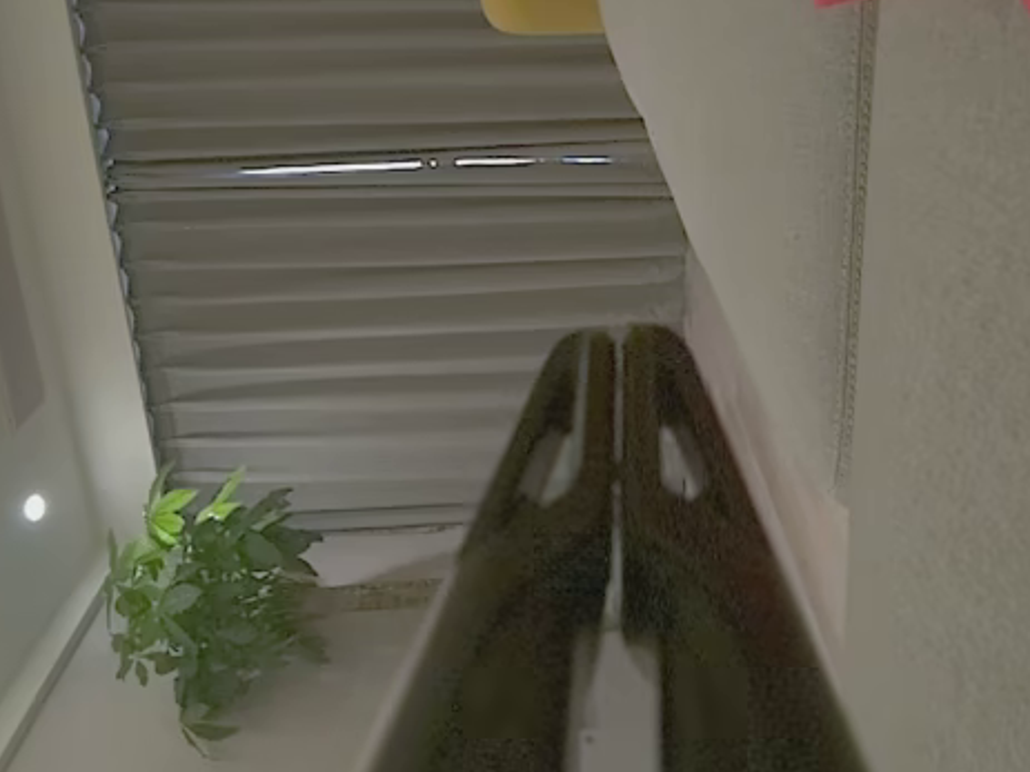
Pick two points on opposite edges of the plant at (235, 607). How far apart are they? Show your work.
Actual span ~ 57.5 cm
Opposite edges: (111, 624), (303, 598)
Span in pixels = sqrt((303 - 111)**2 + (624 - 598)**2) = 194 px
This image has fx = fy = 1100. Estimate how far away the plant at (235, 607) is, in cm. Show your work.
Depth = focal length * actual span / span in pixels = 1100 * 57.5 / 194 = 326.0 cm
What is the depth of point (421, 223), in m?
3.89
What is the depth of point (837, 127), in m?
0.58
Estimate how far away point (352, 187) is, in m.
3.83
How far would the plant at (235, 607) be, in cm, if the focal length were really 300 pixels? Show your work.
Depth = focal length * actual span / span in pixels = 300 * 57.5 / 194 = 88.9 cm
